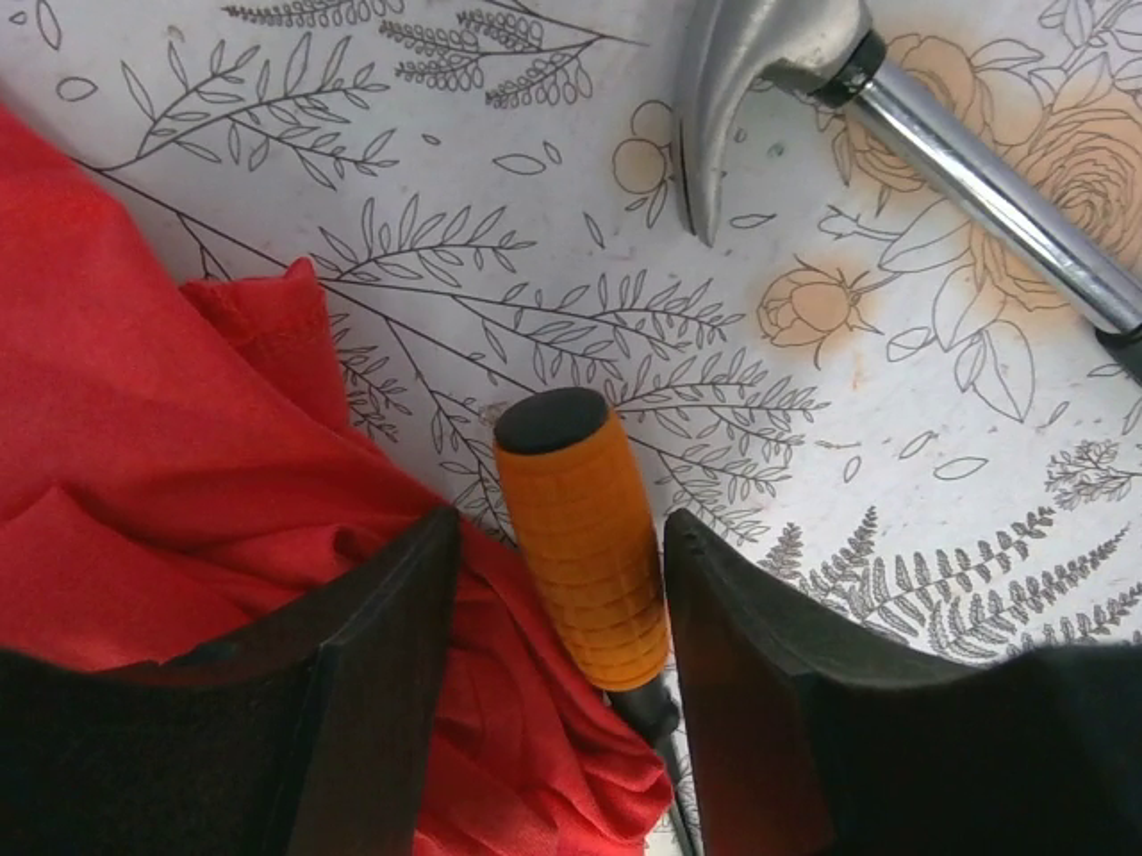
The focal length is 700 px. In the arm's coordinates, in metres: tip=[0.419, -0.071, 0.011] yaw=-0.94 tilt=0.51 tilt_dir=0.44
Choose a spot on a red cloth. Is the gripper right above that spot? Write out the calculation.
Red cloth: pixel (163, 464)
Spot straight below the gripper: (558, 524)
Gap right in the image ≈ -0.068 m
Gap up in the image ≈ 0.026 m
Image right, in the arm's axes = (cos(yaw), sin(yaw)) = (cos(-0.94), sin(-0.94)) = (0.590, -0.808)
Image up, in the arm's axes = (-sin(yaw), cos(yaw)) = (0.808, 0.590)
Move = gap right * image right + gap up * image up = -0.068 * (0.590, -0.808) + 0.026 * (0.808, 0.590) = (-0.019, 0.070) m
New position = tip + move = (0.419, -0.071) + (-0.019, 0.070) = (0.400, -0.001) m
Distance to move = sqrt((-0.019)^2 + 0.070^2) = 0.073 m
Lined up (within 0.02 m)? 0.073 >= 0.02, so no
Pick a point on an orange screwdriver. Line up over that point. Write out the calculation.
Orange screwdriver: pixel (575, 518)
Spot straight below the gripper: (558, 524)
Gap right in the image ≈ 0.001 m
Gap up in the image ≈ 0.013 m
Image right, in the arm's axes = (cos(yaw), sin(yaw)) = (cos(-0.94), sin(-0.94)) = (0.590, -0.808)
Image up, in the arm's axes = (-sin(yaw), cos(yaw)) = (0.808, 0.590)
Move = gap right * image right + gap up * image up = 0.001 * (0.590, -0.808) + 0.013 * (0.808, 0.590) = (0.011, 0.007) m
New position = tip + move = (0.419, -0.071) + (0.011, 0.007) = (0.430, -0.064) m
Distance to move = sqrt(0.011^2 + 0.007^2) = 0.013 m
Lined up before the move (within 0.02 m)? 0.013 < 0.02, so yes
